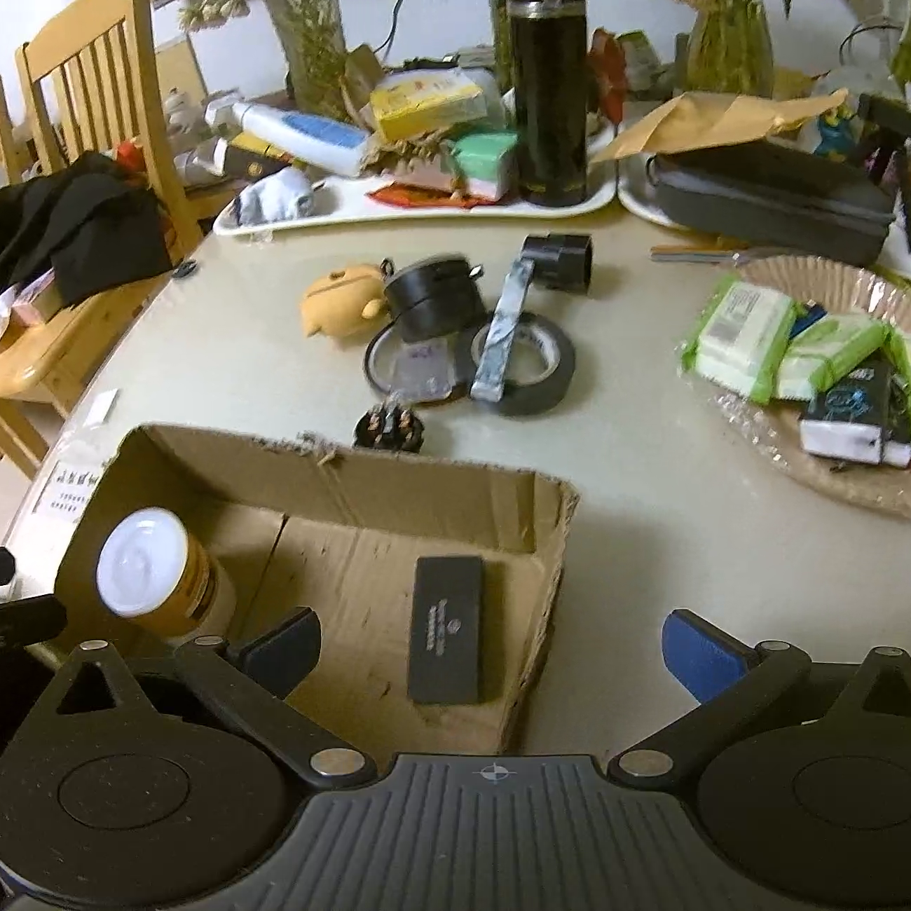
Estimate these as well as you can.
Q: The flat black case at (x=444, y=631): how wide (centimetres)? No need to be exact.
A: Approximately 3 centimetres.
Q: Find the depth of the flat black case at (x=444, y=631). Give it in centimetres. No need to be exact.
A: Approximately 22 centimetres.
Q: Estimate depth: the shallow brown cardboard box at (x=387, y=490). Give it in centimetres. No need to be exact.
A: Approximately 23 centimetres.
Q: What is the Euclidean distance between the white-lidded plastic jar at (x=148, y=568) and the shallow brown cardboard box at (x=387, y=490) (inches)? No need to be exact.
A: Approximately 5 inches.
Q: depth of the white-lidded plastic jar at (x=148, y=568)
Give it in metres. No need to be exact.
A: Approximately 0.20 metres.
